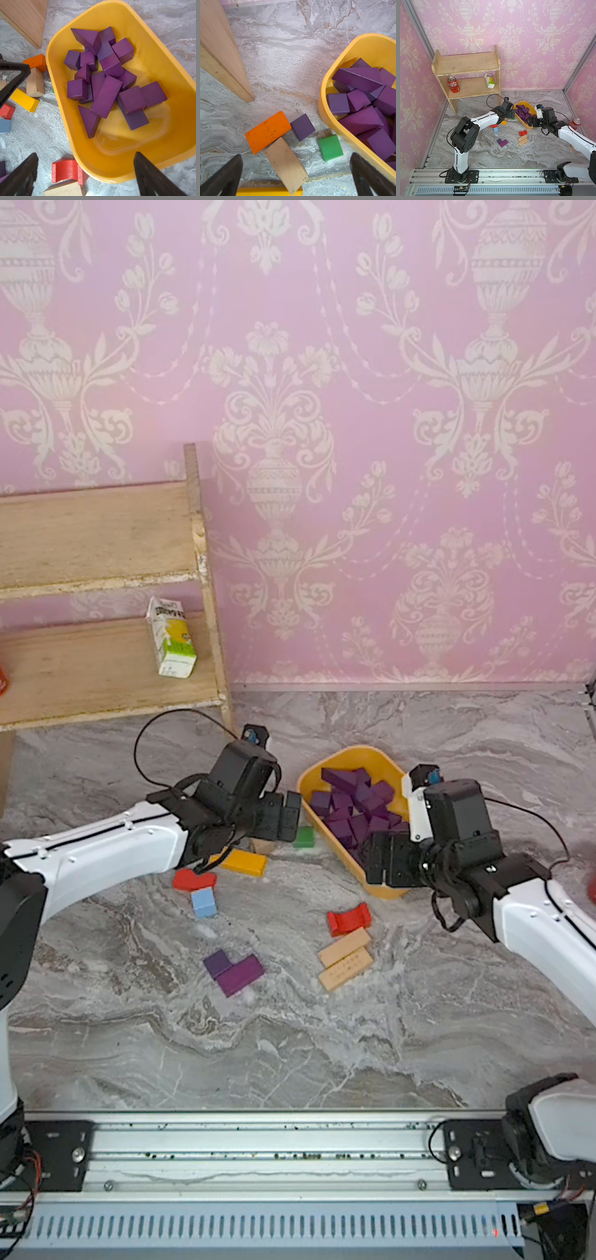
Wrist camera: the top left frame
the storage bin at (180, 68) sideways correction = right: 11.1 cm
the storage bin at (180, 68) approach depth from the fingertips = 6.5 cm
